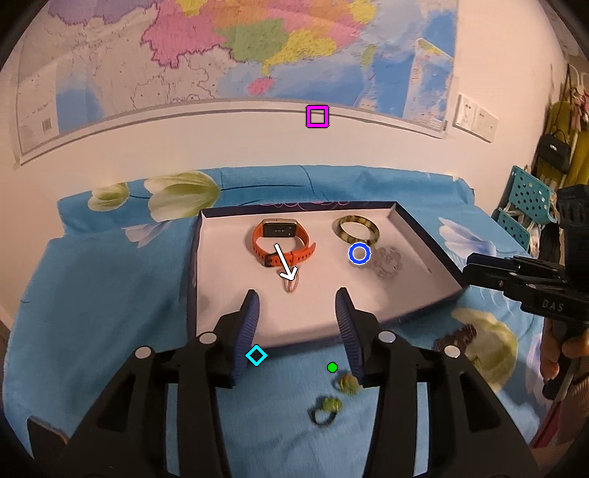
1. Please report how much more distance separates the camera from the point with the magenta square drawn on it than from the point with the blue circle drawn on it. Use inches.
Approximately 2.0 inches
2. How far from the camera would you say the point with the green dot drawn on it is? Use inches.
Approximately 6.5 inches
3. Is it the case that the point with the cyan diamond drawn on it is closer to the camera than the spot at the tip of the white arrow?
Yes
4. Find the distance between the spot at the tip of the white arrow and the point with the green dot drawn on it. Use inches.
Approximately 4.0 inches
